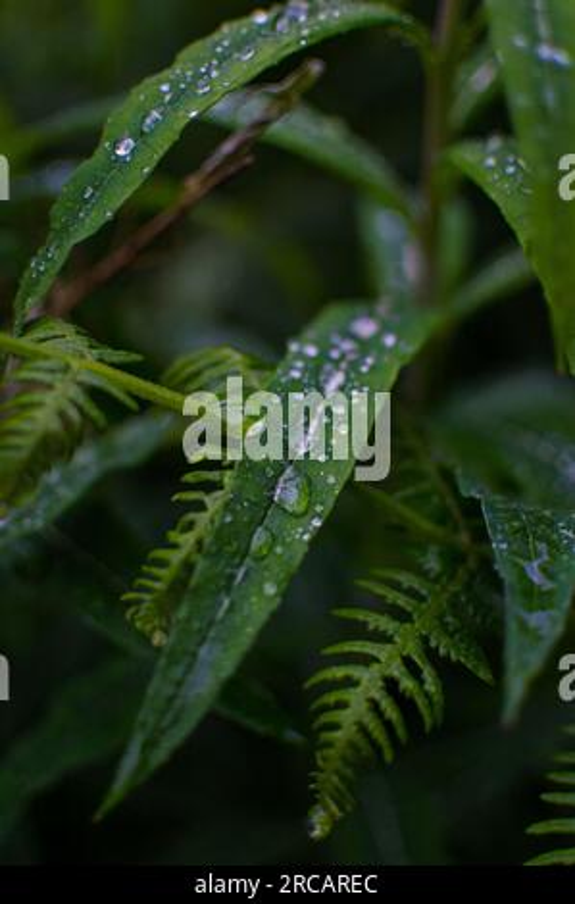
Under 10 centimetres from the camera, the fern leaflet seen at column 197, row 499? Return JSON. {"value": false}
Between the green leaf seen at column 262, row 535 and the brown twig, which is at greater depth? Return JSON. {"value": "brown twig"}
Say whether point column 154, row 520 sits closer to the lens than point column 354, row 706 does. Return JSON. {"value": false}
